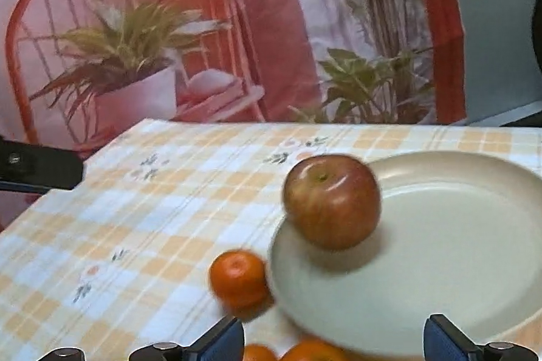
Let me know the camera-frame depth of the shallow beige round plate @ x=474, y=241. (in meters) 0.292m
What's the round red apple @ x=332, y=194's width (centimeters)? 6.3cm
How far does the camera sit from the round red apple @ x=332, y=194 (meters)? 0.281m
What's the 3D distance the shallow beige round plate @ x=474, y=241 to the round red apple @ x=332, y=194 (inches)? 3.9in
